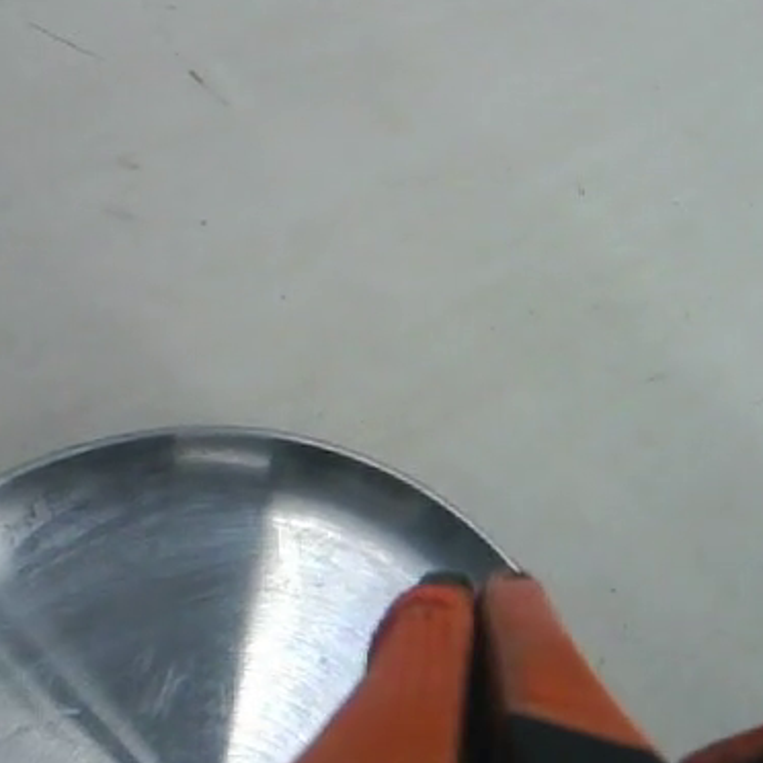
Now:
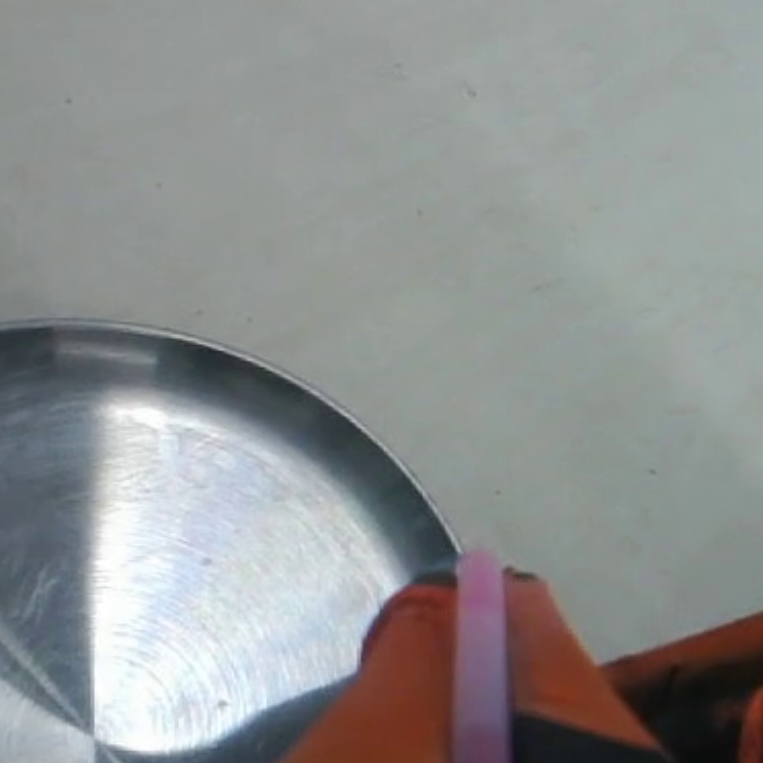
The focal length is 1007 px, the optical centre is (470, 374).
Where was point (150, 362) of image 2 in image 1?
[265, 464]
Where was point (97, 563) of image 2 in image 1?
[220, 661]
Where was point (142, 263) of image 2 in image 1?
[266, 370]
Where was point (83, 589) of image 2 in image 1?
[207, 687]
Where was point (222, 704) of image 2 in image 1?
out of view
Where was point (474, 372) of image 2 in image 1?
[586, 467]
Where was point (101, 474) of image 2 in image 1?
[225, 574]
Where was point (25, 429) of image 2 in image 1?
[157, 531]
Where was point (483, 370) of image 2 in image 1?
[594, 465]
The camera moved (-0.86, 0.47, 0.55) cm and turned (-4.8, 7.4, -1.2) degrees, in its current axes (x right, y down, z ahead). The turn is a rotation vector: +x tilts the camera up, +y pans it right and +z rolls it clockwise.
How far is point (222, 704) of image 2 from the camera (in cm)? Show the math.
Same point in image 1: out of view, so can't triangulate
Depth ≈ 31.5 cm
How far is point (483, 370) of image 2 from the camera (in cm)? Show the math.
Same point in image 1: (594, 465)
Lens distortion: small
With the camera's turn undone = (594, 465) rotated by (4.8, -7.4, 1.2) degrees = (462, 381)
Disparity in x = 462 - 483 = -21 px
Pixels from centre = 462 - 470 = -8 px
Depth = (focal length × move right - pixels from centre × move ahead) / disparity = (1007 × (-0.86) - (-8) × 0.55) / (-21) = (-866.02 - (-4.4)) / (-21) = -861.62 / (-21) = 41.0 cm
